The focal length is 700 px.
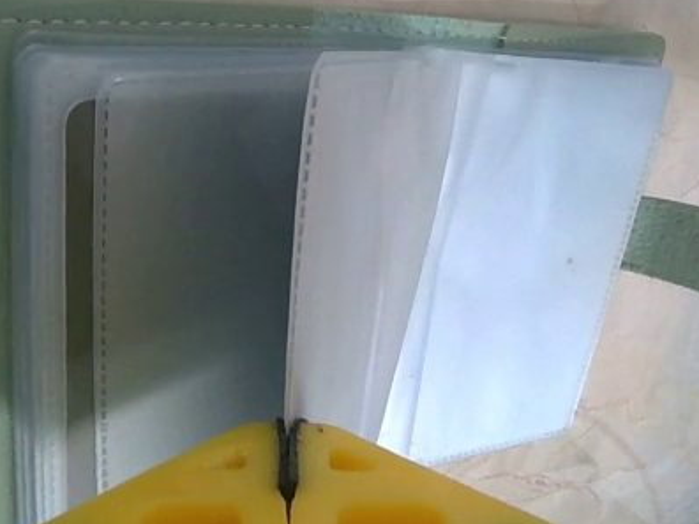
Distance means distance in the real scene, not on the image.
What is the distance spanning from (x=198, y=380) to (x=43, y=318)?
2.8 cm

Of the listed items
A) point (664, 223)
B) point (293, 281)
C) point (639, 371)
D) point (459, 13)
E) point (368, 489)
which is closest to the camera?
point (368, 489)

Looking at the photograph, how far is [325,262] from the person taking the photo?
110 millimetres

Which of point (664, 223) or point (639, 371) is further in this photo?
point (639, 371)

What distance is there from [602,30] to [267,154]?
0.318 ft

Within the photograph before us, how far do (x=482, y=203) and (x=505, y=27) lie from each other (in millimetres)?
35

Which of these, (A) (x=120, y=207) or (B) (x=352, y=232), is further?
(B) (x=352, y=232)

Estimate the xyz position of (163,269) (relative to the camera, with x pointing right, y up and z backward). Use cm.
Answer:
(-2.7, -0.1, -9.9)

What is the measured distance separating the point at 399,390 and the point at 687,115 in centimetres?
12.5

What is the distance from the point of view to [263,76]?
9.8cm

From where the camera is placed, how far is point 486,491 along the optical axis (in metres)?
0.224

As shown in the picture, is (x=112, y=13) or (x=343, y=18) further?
(x=343, y=18)

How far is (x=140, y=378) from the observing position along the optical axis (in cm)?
10.4

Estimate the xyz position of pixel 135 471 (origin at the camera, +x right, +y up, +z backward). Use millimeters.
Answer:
(-35, -34, -111)

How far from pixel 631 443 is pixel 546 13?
207 millimetres

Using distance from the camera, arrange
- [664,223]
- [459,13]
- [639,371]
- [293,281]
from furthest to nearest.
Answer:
[639,371] > [664,223] > [459,13] > [293,281]

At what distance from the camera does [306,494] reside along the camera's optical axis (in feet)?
0.236

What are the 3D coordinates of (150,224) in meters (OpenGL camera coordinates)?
(-0.028, 0.005, -0.095)

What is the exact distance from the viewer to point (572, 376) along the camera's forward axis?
187 mm

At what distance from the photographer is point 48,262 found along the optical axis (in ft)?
0.291

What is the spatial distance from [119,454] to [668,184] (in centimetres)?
17.8

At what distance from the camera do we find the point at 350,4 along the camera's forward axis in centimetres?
11.0

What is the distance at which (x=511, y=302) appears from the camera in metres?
0.158
